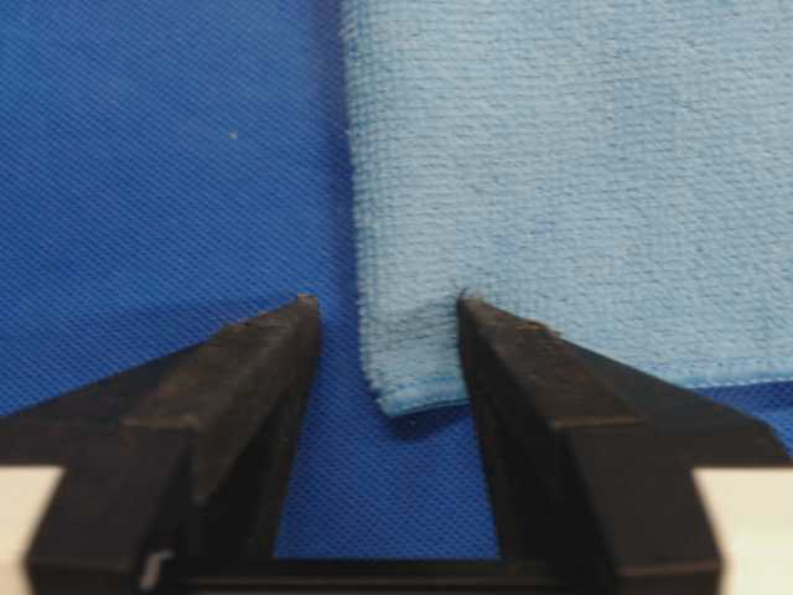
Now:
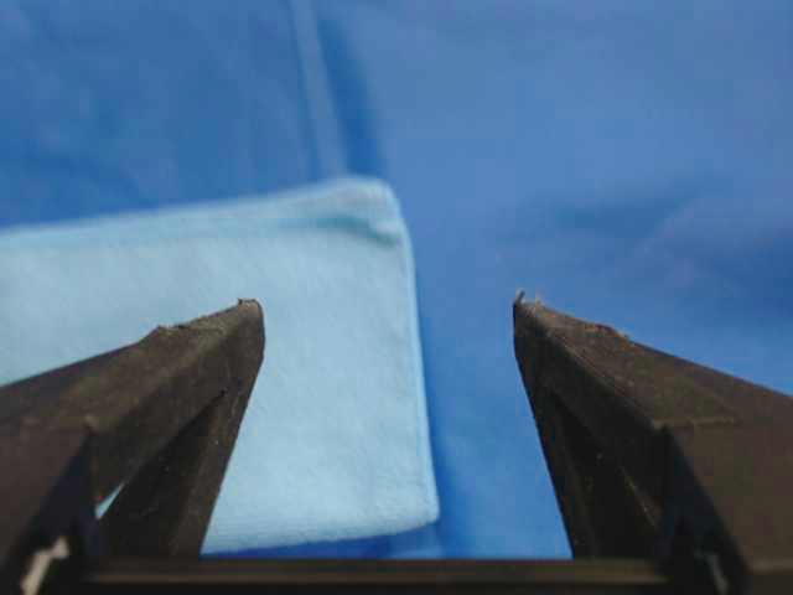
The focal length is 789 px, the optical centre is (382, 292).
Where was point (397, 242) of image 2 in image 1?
out of view
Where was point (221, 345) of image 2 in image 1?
on the gripper
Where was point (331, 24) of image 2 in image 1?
out of view
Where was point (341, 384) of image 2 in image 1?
out of view
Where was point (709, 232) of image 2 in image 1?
out of view
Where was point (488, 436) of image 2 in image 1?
out of view
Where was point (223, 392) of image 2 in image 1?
on the gripper
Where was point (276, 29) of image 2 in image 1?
out of view
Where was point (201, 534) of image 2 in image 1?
on the gripper
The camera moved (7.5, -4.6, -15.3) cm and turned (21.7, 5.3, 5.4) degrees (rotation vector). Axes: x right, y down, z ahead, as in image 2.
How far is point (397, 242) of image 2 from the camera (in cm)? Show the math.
Same point in image 1: out of view, so can't triangulate
Depth ≈ 33.7 cm
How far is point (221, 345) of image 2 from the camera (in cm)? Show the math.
Same point in image 1: it moves with the camera, so can't triangulate
Depth ≈ 13.5 cm
